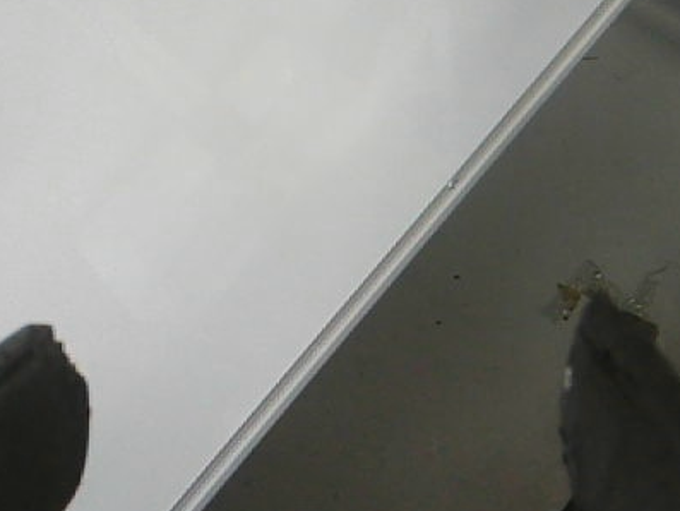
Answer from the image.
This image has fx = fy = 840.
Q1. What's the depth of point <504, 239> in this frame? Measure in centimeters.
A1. 116.7 cm.

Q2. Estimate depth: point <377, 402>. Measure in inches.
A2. 44.5 in.

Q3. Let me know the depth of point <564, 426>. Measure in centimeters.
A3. 11.3 cm.

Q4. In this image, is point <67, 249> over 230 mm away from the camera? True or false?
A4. True.

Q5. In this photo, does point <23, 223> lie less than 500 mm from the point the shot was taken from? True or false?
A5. True.

